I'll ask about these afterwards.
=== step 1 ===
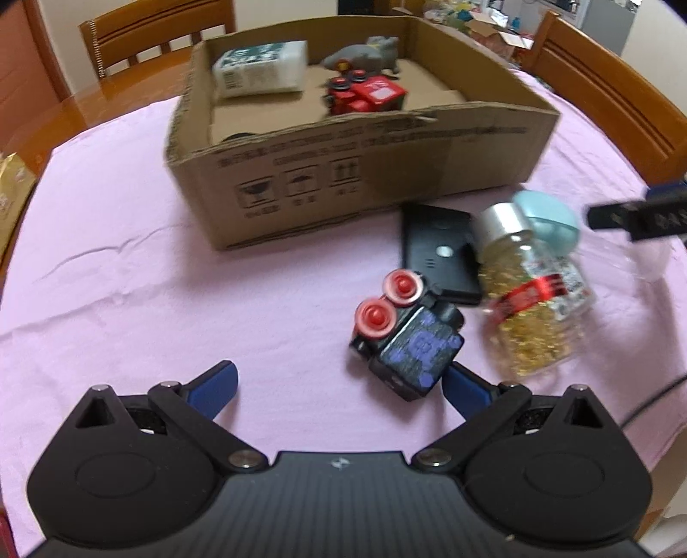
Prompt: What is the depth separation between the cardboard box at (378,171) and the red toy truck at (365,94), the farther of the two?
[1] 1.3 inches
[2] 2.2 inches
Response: 1

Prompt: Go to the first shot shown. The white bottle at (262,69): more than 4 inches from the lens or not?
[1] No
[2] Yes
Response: 2

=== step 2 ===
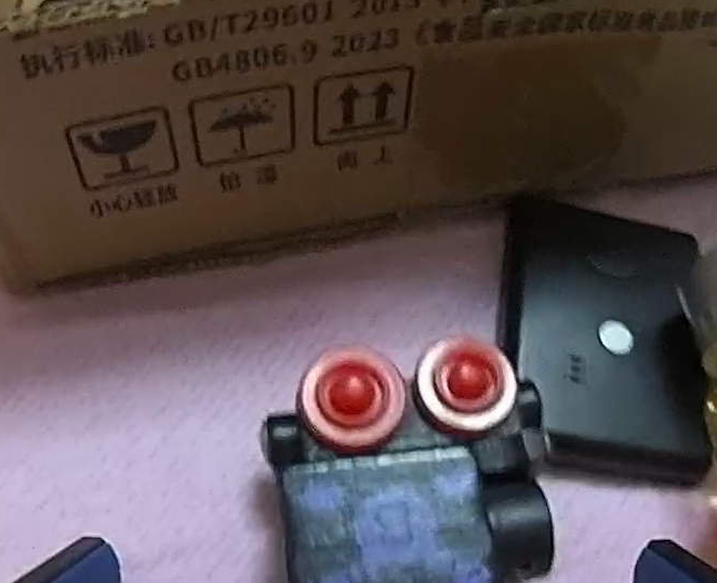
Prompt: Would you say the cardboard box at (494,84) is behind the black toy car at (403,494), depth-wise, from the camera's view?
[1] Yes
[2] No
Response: 1

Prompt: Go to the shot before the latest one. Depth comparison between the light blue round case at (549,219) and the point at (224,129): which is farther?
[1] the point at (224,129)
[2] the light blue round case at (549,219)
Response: 1

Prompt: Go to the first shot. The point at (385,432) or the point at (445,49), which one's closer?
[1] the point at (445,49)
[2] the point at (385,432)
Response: 2

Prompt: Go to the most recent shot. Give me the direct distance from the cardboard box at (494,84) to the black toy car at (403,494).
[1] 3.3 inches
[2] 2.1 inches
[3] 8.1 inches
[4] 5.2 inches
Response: 1

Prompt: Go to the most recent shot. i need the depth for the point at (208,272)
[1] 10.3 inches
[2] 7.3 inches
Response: 2

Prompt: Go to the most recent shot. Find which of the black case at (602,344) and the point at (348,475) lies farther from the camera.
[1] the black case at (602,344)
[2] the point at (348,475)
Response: 1

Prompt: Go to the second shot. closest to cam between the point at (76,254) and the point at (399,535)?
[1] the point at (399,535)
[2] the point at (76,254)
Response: 1

